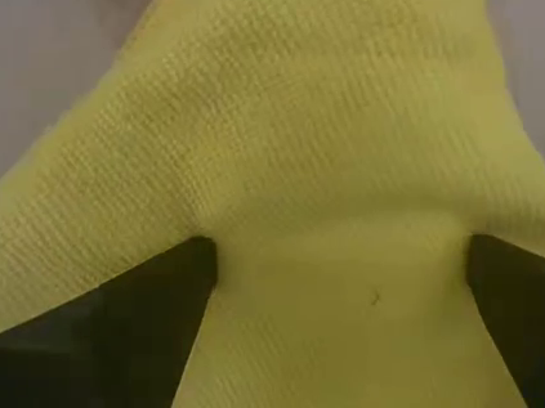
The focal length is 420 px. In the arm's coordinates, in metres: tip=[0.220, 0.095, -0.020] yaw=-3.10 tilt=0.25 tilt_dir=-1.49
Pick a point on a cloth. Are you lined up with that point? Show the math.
Cloth: at (294, 129)
Spot straight below the gripper: (339, 249)
Gap right in the image ≈ -0.012 m
Gap up in the image ≈ 0.031 m
Image right, in the arm's axes = (cos(yaw), sin(yaw)) = (cos(-3.10), sin(-3.10)) = (-0.999, -0.042)
Image up, in the arm's axes = (-sin(yaw), cos(yaw)) = (0.042, -0.999)
Move = gap right × image right + gap up × image up = -0.012 × (-0.999, -0.042) + 0.031 × (0.042, -0.999) = (0.013, -0.030) m
New position = tip + move = (0.220, 0.095) + (0.013, -0.030) = (0.233, 0.065) m
Distance to move = √(0.013² + (-0.030)²) = 0.033 m
Lined up (within 0.02 m)? 0.033 ≥ 0.02, so no
